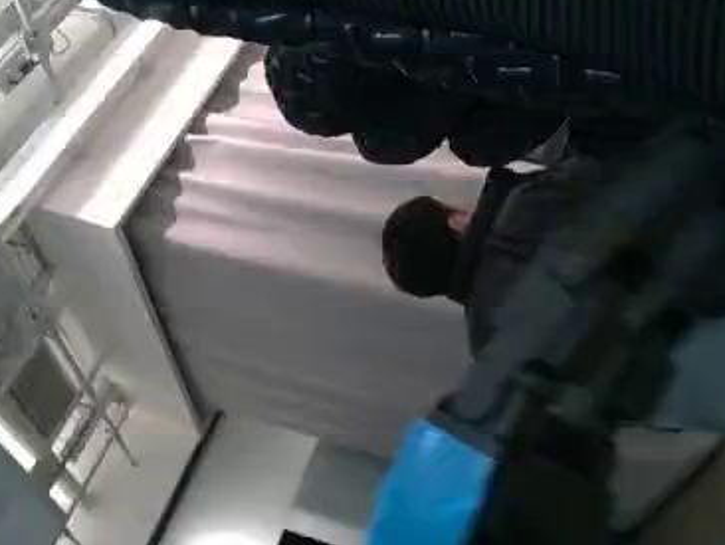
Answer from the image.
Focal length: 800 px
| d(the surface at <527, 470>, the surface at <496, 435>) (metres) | 0.013 |
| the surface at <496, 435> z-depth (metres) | 0.192 |
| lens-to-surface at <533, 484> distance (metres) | 0.198 |
